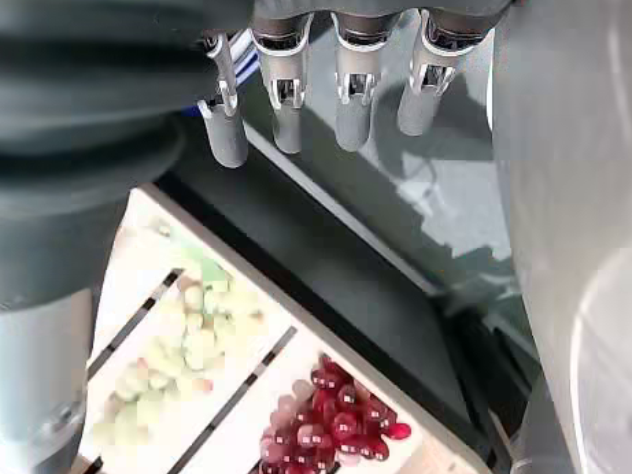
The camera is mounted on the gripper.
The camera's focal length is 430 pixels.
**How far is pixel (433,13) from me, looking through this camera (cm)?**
11.3 centimeters

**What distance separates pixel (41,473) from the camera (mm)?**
77 millimeters

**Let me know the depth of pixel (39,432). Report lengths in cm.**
7.3 centimeters

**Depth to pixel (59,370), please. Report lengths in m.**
0.070 meters

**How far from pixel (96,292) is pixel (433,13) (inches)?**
4.0 inches

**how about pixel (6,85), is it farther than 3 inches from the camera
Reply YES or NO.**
NO

